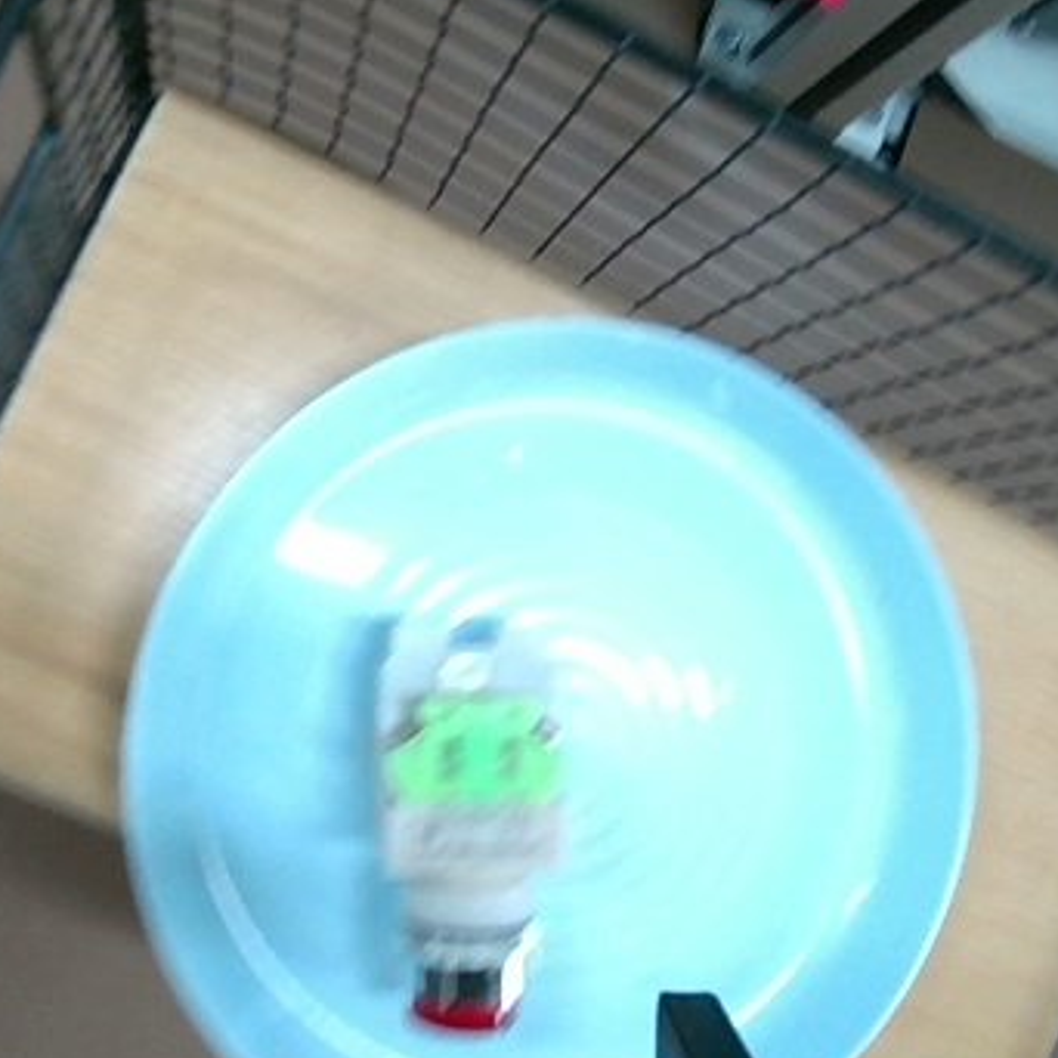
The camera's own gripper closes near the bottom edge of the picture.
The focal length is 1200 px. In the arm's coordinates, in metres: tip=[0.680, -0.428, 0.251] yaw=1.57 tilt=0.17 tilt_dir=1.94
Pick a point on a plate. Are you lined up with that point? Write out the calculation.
Plate: at (604, 487)
Where the gripper would land: (267, 851)
Error right in the image ≈ 0.078 m
Error up in the image ≈ 0.077 m
Image right, in the arm's axes = (cos(yaw), sin(yaw)) = (cos(1.57), sin(1.57)) = (0.001, 1.000)
Image up, in the arm's axes = (-sin(yaw), cos(yaw)) = (-1.000, 0.001)
Move = error right · image right + error up · image up = 0.078 · (0.001, 1.000) + 0.077 · (-1.000, 0.001) = (-0.077, 0.078) m
New position = tip + move = (0.680, -0.428) + (-0.077, 0.078) = (0.603, -0.350) m
Length of the move = √((-0.077)² + 0.078²) = 0.110 m
Lined up (within 0.02 m)? 0.110 ≥ 0.02, so no
